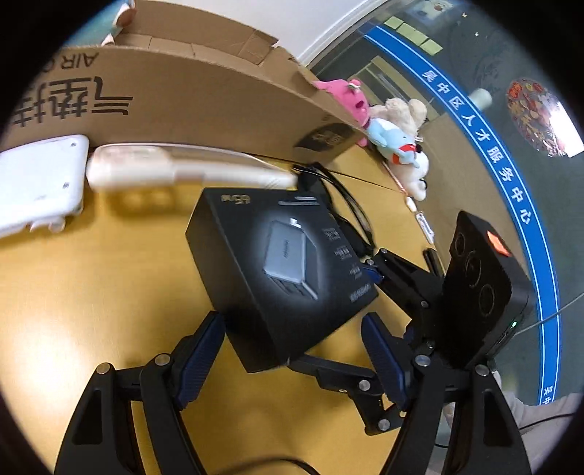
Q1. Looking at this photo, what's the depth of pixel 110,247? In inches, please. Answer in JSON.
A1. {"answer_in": 3.9}

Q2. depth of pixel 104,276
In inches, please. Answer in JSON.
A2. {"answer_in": 3.6}

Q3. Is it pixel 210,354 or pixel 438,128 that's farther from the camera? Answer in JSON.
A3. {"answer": "pixel 438,128"}

